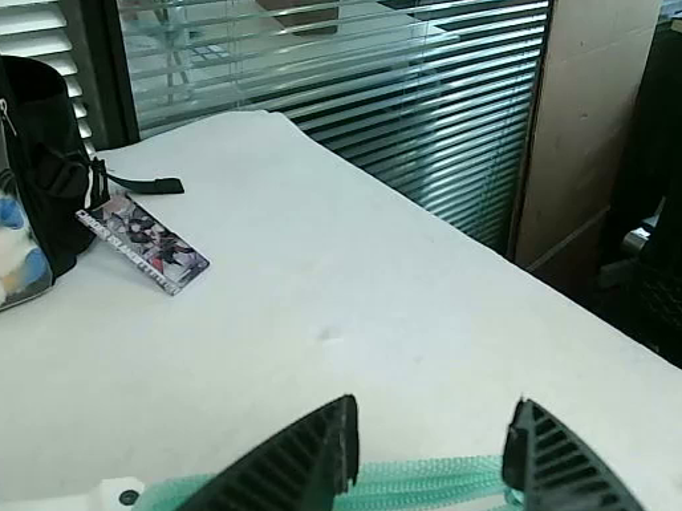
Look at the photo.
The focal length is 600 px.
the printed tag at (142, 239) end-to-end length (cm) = 9
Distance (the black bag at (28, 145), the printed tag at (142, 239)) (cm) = 10
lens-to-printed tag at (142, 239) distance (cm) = 48
